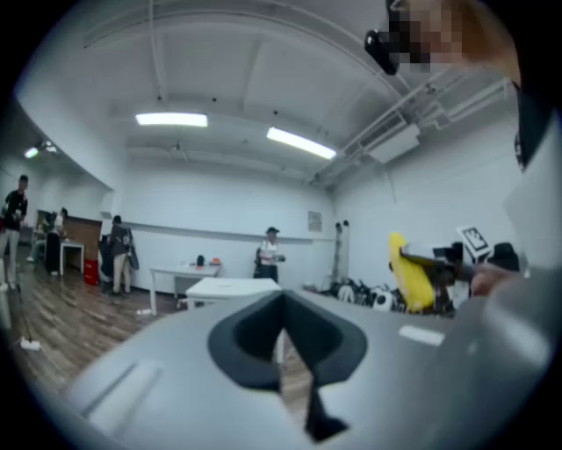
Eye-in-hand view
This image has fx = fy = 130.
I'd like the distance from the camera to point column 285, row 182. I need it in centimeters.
346.0 cm
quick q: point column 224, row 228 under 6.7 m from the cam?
yes
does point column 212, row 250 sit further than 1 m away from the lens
yes
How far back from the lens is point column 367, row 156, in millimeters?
2782 mm
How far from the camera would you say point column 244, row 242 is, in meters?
2.929 m
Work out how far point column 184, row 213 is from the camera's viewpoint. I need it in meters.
2.493 m
